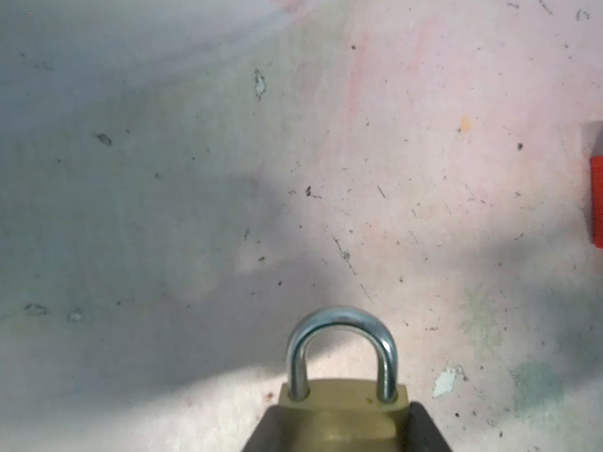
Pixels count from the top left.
Gripper direction (vertical, image) to get away from the steel shackle at (307, 328): down.
For the steel shackle at (307, 328) versus the brass padlock at (343, 416) in the camera frame, the vertical direction is up.
